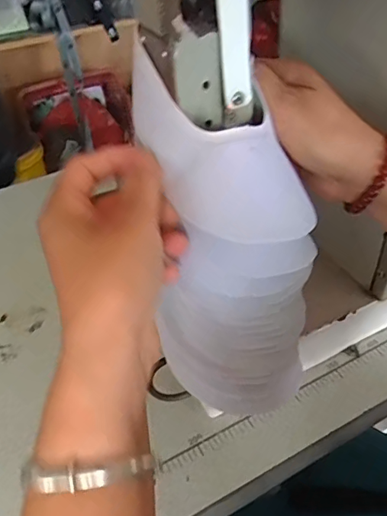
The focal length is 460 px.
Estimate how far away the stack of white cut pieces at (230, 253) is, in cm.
28.4
